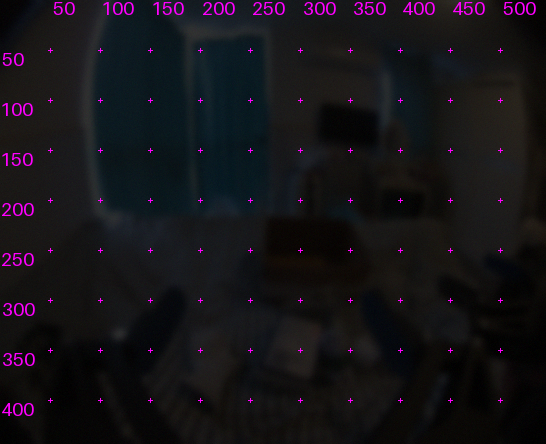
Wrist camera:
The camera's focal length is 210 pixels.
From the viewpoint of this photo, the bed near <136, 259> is seventeen inches away.
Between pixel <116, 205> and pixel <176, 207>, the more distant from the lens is pixel <176, 207>.
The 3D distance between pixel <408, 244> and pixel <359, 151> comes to seventy-nine inches.
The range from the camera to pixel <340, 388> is nine inches.
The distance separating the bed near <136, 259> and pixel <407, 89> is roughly one hundred eighteen inches.
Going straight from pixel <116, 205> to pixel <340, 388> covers fifty-five inches.
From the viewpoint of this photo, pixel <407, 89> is sixty-eight inches away.
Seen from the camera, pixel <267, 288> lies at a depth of fifteen inches.
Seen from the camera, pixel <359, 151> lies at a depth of eighty-five inches.
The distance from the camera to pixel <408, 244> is twenty inches.
